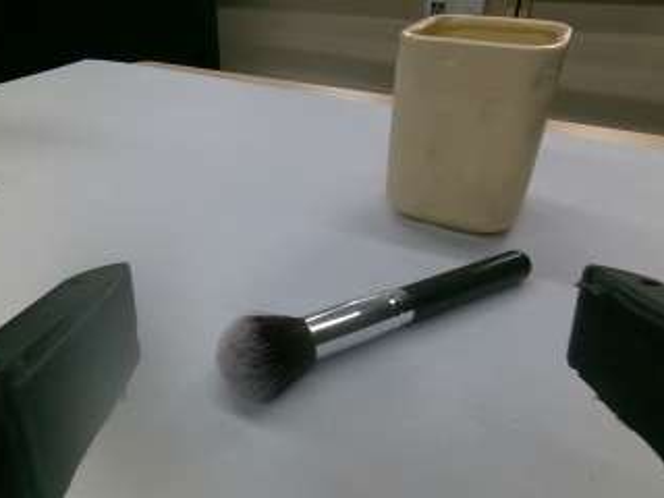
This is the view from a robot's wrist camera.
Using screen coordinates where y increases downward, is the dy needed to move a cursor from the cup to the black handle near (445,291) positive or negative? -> positive
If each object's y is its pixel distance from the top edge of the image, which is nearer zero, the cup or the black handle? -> the cup
